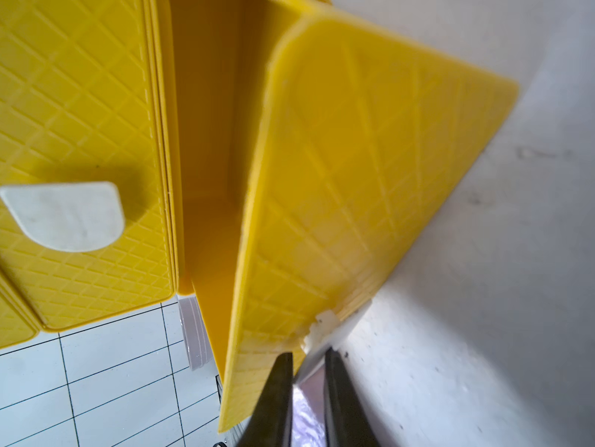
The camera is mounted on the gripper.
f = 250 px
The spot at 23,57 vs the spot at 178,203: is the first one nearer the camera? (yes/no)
Yes

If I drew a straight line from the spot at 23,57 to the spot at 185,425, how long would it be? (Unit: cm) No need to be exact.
The spot at 185,425 lies at a distance from the spot at 23,57 of about 72 centimeters.

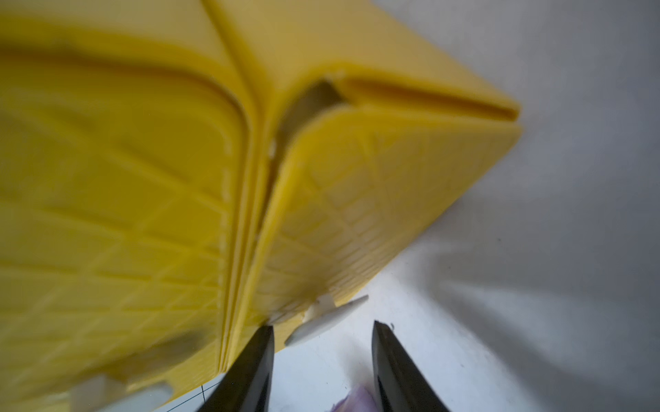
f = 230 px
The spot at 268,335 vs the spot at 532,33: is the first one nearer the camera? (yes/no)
No

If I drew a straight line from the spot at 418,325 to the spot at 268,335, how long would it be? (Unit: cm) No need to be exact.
The spot at 268,335 lies at a distance from the spot at 418,325 of about 7 centimeters.

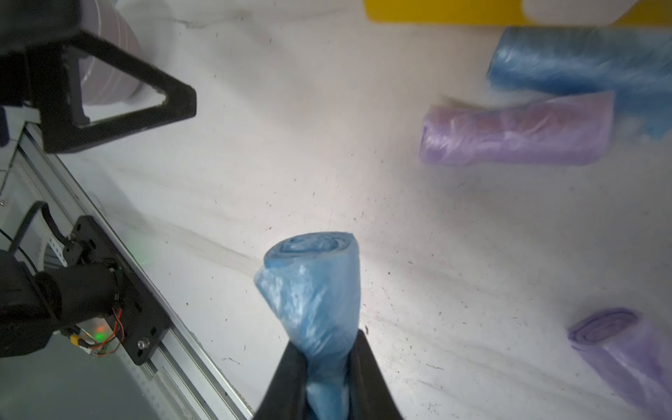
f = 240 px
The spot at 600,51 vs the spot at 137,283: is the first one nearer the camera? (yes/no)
Yes

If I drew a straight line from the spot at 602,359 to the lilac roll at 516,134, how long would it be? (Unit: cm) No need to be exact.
The lilac roll at 516,134 lies at a distance from the spot at 602,359 of about 14 centimeters.

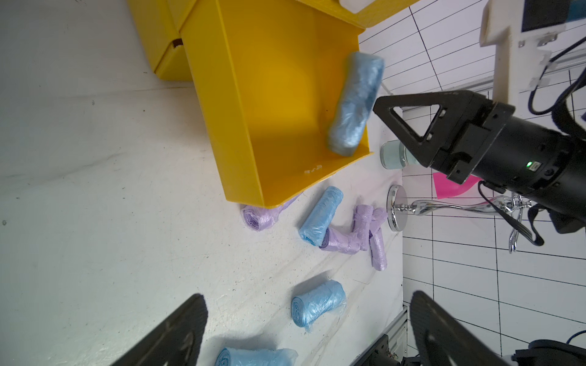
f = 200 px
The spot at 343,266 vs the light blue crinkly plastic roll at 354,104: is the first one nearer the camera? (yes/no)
No

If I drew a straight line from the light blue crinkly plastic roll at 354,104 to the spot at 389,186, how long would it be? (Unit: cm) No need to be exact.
The spot at 389,186 lies at a distance from the light blue crinkly plastic roll at 354,104 of about 49 centimeters.

